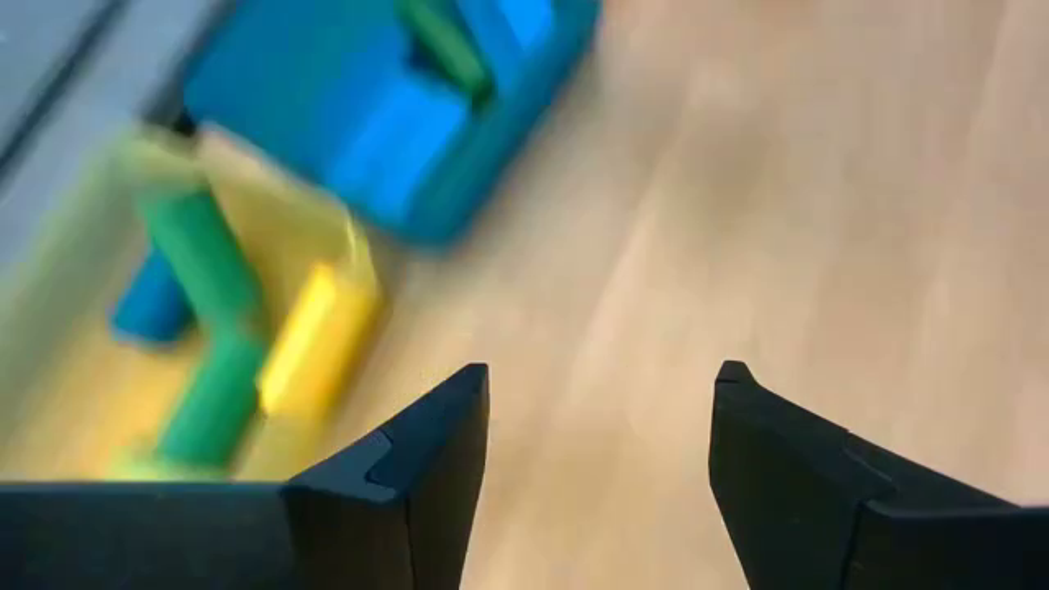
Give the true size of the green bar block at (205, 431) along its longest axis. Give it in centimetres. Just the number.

5.7

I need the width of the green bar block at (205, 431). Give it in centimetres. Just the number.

2.8

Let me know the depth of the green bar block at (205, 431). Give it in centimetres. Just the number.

22.1

